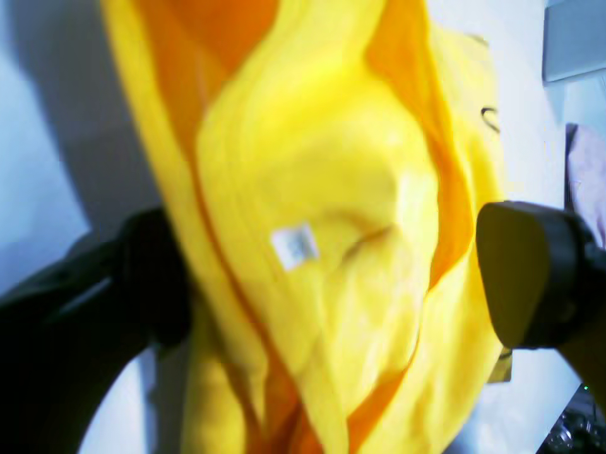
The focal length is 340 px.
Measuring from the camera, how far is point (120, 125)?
97mm

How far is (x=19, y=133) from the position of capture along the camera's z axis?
85 millimetres

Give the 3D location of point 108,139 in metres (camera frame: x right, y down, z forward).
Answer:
(-0.049, -0.023, 0.096)

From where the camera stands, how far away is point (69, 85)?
9.1 cm

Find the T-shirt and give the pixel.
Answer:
(316,207)

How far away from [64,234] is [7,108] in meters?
0.030

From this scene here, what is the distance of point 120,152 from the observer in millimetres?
98

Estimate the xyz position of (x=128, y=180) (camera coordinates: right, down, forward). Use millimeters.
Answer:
(-46, -13, 99)

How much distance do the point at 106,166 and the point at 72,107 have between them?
0.015 m

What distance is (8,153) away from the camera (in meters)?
0.084

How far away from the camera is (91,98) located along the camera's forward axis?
0.307ft

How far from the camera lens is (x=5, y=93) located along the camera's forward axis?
84 mm

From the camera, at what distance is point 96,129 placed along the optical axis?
9.4 centimetres
